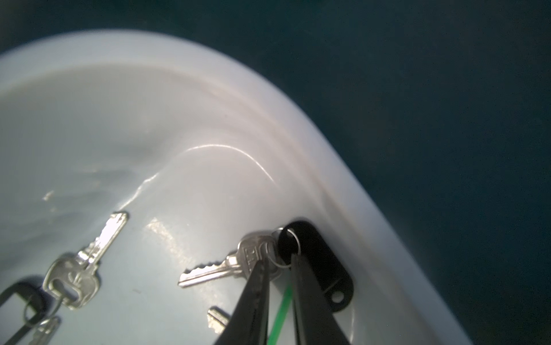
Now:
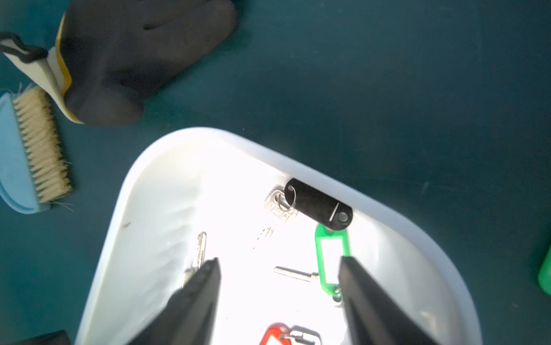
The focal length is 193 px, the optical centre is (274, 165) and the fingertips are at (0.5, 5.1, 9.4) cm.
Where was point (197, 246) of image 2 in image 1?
[103, 228]
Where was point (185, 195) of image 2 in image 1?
[127, 154]
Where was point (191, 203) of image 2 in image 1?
[131, 166]
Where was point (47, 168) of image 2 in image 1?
out of view
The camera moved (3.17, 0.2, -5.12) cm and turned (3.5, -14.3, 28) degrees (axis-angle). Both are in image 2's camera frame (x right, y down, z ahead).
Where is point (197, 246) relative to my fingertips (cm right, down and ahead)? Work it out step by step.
Match in image 1: (103, 228)
Lens distortion: small
Without the rotation = (103, 228) rotated by (-3.5, 14.3, -28) degrees = (213, 286)
Disparity in y = 286 - 246 = 40 px
Pixels from centre = 286 - 165 = 121 px
Depth = (focal length * move down - pixels from centre * move ahead) / disparity = (193 * 0.2 - 121 * (-5.12)) / 40 = (38.6 - (-619.52)) / 40 = 658.12 / 40 = 16.5 cm
Right of the camera: about -6.7 cm
Down from the camera: about 6.5 cm
From the fingertips = (right, down, depth) - fingertips = (-6.7, 6.5, 16.5) - (0.5, 5.1, 9.4) = (-7.2, 1.4, 7.1) cm
Between the fingers? no
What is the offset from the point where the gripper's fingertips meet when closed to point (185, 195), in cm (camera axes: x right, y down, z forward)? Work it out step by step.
Match in image 1: (127, 154)
Lens distortion: small
Without the rotation = (127, 154) rotated by (-3.5, 14.3, -28) degrees = (202, 217)
Disparity in y = 217 - 195 = 22 px
Pixels from centre = 217 - 165 = 52 px
Depth = (focal length * move down - pixels from centre * move ahead) / disparity = (193 * 0.2 - 52 * (-5.12)) / 22 = (38.6 - (-266.24)) / 22 = 304.84 / 22 = 13.9 cm
Right of the camera: about -6.4 cm
Down from the camera: about 2.0 cm
From the fingertips = (right, down, depth) - fingertips = (-6.4, 2.0, 13.9) - (0.5, 5.1, 9.4) = (-6.9, -3.1, 4.5) cm
Between the fingers? no
